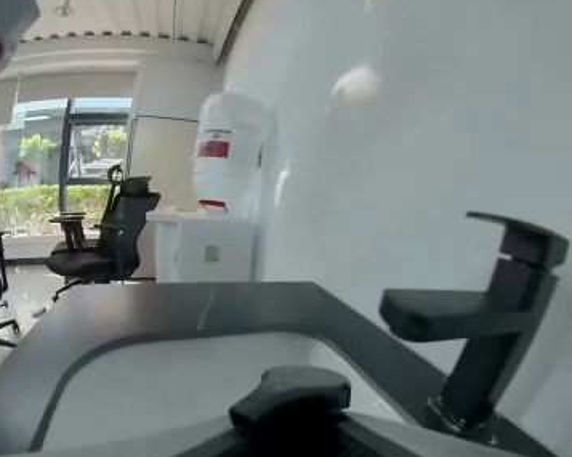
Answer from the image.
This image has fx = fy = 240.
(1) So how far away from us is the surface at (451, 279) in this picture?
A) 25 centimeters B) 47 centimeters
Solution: A)
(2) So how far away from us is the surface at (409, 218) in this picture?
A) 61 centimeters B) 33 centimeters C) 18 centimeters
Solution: B)
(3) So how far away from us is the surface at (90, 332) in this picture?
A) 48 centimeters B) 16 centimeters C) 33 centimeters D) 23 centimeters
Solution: D)
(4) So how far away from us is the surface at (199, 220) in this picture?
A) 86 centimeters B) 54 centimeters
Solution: A)
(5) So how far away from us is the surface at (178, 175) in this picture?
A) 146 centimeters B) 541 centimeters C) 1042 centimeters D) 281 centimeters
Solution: D)
